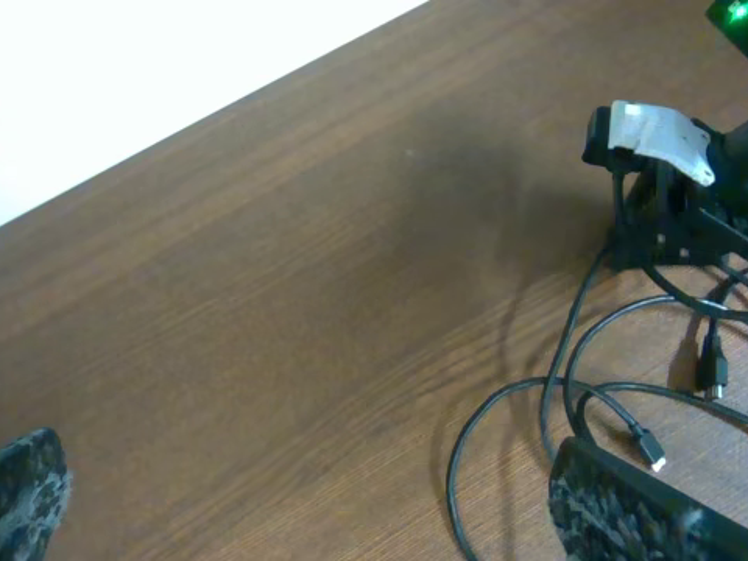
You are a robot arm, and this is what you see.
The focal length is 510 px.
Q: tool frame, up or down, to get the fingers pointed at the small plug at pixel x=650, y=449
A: Down.
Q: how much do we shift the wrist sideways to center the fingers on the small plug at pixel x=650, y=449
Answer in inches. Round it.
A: Right 9 in.
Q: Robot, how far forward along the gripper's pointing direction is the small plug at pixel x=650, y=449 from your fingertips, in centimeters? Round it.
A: 20 cm.
